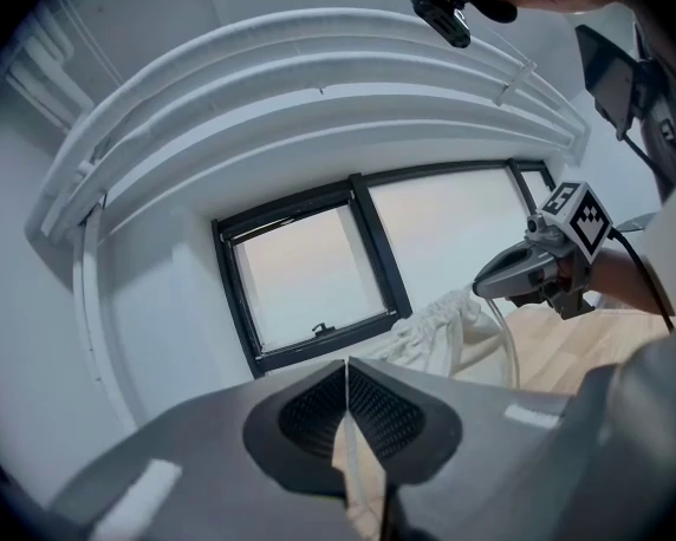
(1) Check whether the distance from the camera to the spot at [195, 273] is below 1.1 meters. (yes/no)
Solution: yes
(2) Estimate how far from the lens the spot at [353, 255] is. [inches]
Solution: 40.4 inches
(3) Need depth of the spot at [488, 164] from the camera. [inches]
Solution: 44.1 inches
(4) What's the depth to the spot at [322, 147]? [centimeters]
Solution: 75.1 centimeters
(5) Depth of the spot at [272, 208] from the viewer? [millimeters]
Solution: 977 millimeters
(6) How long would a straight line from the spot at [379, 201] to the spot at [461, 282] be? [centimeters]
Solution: 74.5 centimeters
